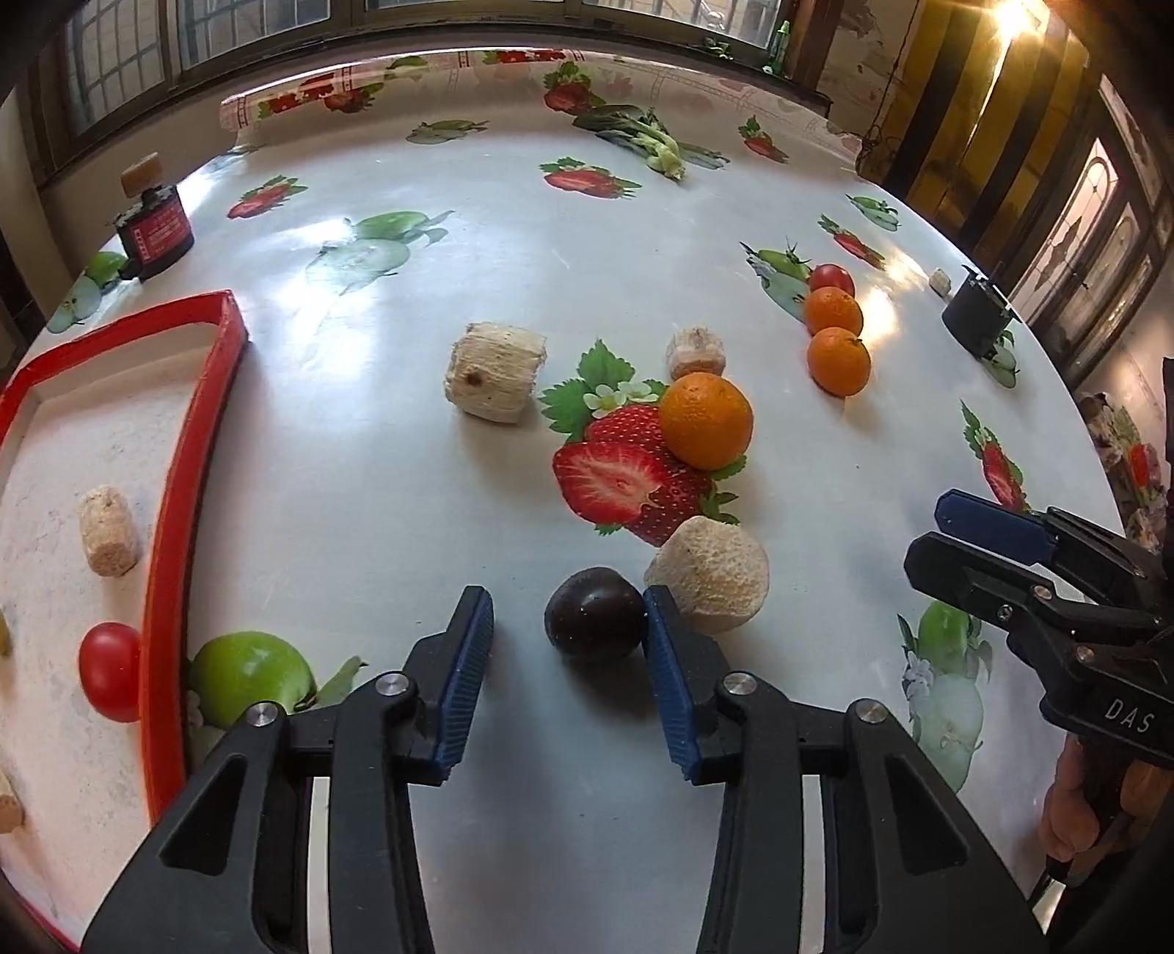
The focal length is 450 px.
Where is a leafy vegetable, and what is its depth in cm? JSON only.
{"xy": [646, 140], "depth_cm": 32.5}
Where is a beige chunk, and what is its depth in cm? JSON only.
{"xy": [710, 584], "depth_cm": 10.9}
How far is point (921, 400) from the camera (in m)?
0.21
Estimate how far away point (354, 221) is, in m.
0.23
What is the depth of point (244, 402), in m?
0.15
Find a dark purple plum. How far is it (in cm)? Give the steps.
Pixel: (595, 615)
Edge pixels: (562, 653), (631, 584)
Size in the image = √((631 - 562)² + (653 - 584)²) = 98 px
Real size ≈ 2.5 cm
Distance from the camera = focal length · real size / size in the image = 450 · 2.5 / 98 = 11.5 cm
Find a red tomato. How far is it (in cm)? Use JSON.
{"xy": [831, 277], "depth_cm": 22.3}
